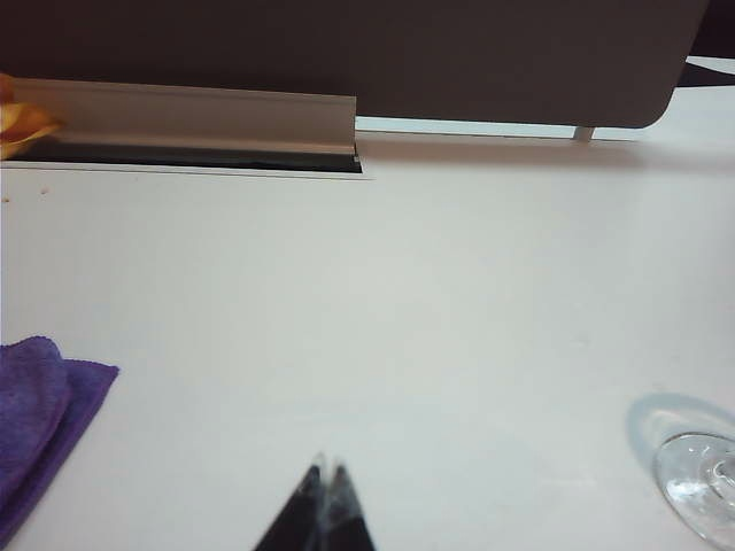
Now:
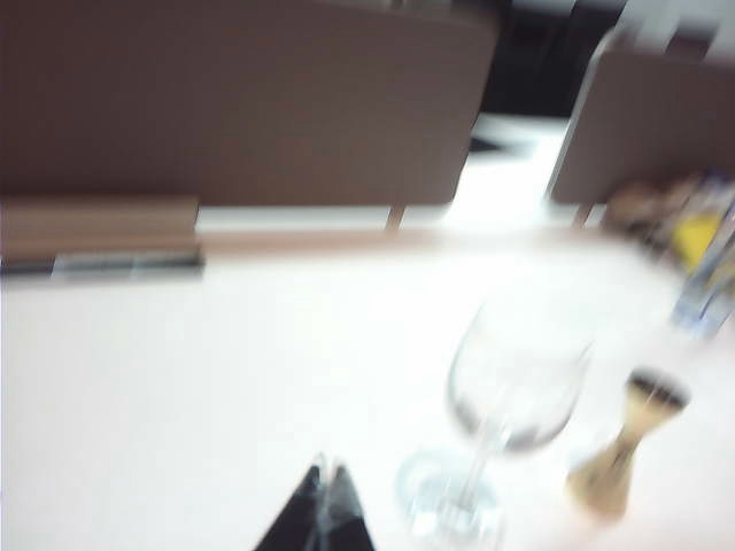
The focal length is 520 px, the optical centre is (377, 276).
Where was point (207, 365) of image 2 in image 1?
[365, 257]
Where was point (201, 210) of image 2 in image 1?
[357, 114]
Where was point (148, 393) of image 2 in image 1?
[298, 276]
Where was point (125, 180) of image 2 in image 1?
[282, 70]
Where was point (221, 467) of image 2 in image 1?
[385, 364]
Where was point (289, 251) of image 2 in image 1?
[456, 160]
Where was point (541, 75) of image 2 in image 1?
out of view
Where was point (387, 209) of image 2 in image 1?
[573, 126]
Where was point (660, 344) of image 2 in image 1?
out of view
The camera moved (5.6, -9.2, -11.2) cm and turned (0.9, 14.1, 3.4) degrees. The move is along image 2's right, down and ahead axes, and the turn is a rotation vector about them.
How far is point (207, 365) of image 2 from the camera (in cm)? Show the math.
In image 1: (365, 257)
Lens distortion: small
Without the rotation = (365, 257) rotated by (-0.9, -14.1, -3.4) degrees = (233, 269)
Disparity in y = 269 − 365 = -96 px
Pixels from centre = 269 − 276 = -7 px
Depth = (focal length × move down − pixels from centre × move ahead) / disparity = (520 × (-9.2) − (-7) × (-11.2)) / (-96) = (-4784 − 78.4) / (-96) = -4862.4 / (-96) = 50.6 cm
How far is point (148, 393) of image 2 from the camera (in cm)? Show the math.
In image 1: (298, 276)
Lens distortion: small
Without the rotation = (298, 276) rotated by (-0.9, -14.1, -3.4) degrees = (160, 294)
Disparity in y = 294 − 393 = -99 px
Pixels from centre = 294 − 276 = 18 px
Depth = (focal length × move down − pixels from centre × move ahead) / disparity = (520 × (-9.2) − 18 × (-11.2)) / (-99) = (-4784 − (-201.6)) / (-99) = -4582.4 / (-99) = 46.3 cm
